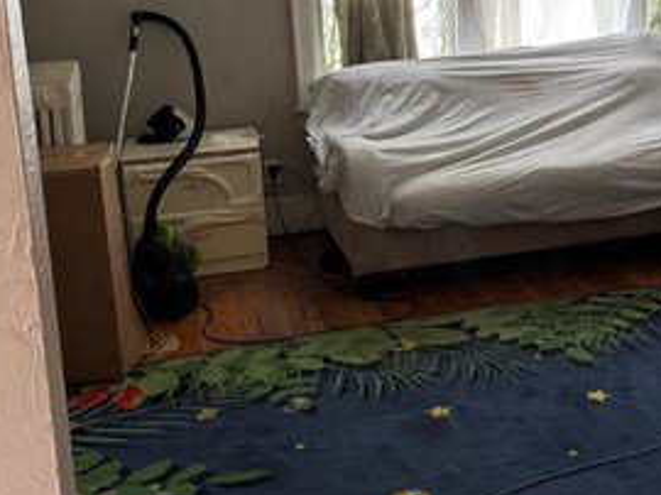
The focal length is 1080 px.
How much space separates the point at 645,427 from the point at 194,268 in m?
1.79

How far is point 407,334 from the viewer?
12.2ft

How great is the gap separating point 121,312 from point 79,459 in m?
0.59

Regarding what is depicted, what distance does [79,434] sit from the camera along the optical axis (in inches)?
128

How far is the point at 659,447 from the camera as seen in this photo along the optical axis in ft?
9.36

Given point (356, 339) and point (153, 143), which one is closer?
point (356, 339)

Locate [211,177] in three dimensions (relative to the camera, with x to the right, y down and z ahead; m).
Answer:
(-0.47, -0.29, 4.39)

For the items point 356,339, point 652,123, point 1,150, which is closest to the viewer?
point 1,150

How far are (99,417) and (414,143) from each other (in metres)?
1.61

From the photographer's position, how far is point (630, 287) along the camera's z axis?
156 inches

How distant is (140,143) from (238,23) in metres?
0.69

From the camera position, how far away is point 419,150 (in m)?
4.14

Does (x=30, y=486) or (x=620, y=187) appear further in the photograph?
(x=620, y=187)

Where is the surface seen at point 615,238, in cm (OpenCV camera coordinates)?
(111, -3, 415)

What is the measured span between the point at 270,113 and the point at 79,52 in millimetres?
859

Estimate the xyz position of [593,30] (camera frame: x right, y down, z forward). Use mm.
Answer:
(1256, -1031, 4993)

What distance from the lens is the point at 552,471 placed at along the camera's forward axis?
9.16ft

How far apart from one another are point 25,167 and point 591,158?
10.7 ft

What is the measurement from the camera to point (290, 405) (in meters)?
3.29

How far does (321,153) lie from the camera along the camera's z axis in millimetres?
4332

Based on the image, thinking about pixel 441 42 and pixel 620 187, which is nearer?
pixel 620 187

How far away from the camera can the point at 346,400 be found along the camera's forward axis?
329 centimetres

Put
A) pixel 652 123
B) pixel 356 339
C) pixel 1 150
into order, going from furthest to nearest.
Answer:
pixel 652 123 > pixel 356 339 > pixel 1 150
